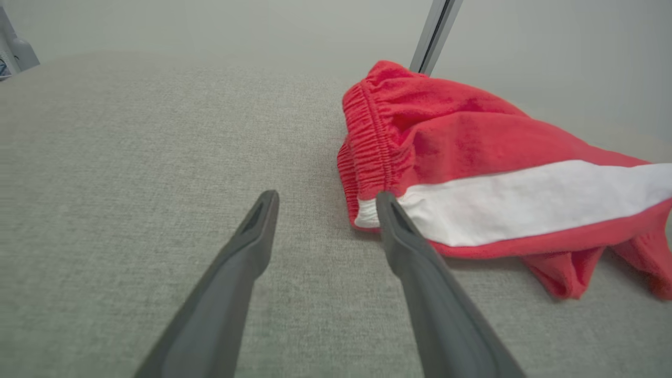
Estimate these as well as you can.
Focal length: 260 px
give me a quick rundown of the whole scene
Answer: A red garment with a wide white stripe and a gathered elastic edge lies on a grey-green fabric-like surface, towards the right. Two dark gripper fingers reach in from the bottom with a gap between them. A metal post is partly visible at the top, and the background is pale.
Estimate the real-world distance between the point at x=108, y=284 and the gathered elastic waistband located at x=370, y=137. I need it in centimetres. Leave out the unit.
Answer: 14.8
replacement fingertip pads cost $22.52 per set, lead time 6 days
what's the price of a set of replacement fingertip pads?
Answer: A set of replacement fingertip pads costs $22.52.
Find the distance between the point at x=165, y=125 and the point at x=140, y=109. I need it in centimetres. Leave out the unit.
Answer: 3.8
camera to the point at x=378, y=109 distance pls
I need it in centimetres. Leave out the unit.
Answer: 14.4
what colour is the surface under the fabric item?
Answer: Greyish green
What's the depth to the point at x=165, y=125, in centimetres? Leave out the unit.
Answer: 20.4
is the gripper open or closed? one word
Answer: Open
